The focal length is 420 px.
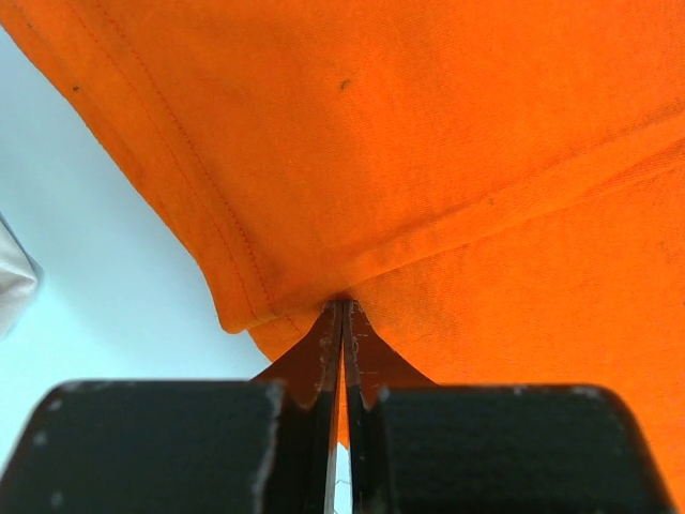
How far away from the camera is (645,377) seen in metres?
0.138

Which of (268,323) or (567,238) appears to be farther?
(268,323)

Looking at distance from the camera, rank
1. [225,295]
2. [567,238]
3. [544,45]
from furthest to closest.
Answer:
[225,295] → [567,238] → [544,45]

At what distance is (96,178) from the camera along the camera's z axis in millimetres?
150

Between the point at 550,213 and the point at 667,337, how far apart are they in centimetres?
5.7

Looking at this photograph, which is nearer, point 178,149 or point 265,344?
point 178,149

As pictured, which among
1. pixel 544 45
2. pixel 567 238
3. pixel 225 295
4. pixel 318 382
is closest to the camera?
pixel 318 382

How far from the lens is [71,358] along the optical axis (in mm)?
200

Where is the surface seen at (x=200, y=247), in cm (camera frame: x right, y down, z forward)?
(-5.0, -0.4, 14.2)

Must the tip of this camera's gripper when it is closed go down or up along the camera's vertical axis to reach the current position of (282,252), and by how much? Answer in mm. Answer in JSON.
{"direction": "up", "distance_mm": 21}

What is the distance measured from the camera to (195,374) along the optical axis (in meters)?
0.186

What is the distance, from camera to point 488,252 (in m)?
0.131

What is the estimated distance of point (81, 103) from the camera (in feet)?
0.420

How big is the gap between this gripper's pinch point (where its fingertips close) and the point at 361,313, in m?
0.021

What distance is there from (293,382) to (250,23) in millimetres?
97

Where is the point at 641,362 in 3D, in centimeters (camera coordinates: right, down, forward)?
(9.7, 3.4, 13.6)

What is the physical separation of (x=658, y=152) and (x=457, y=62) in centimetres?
5.7

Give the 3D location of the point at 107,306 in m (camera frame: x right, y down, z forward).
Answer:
(-0.103, 0.020, 0.179)

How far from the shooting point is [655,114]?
0.338 feet

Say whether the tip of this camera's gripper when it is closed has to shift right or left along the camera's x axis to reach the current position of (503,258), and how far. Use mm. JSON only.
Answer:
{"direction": "right", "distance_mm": 51}

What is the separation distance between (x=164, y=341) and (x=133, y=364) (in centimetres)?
2.6

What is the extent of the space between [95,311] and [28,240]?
0.039 metres

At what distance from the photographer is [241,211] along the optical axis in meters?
0.141

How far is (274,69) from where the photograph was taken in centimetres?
11.9

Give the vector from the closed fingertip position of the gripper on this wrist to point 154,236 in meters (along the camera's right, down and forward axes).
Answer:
(-0.070, -0.027, 0.007)
